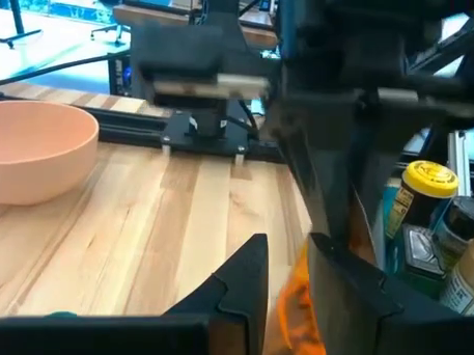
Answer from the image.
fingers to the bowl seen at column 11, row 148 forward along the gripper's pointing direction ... 280 mm
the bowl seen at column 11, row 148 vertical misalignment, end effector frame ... down 31 mm
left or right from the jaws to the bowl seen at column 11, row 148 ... left
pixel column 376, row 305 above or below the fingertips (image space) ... below
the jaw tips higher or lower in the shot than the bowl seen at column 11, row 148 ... lower
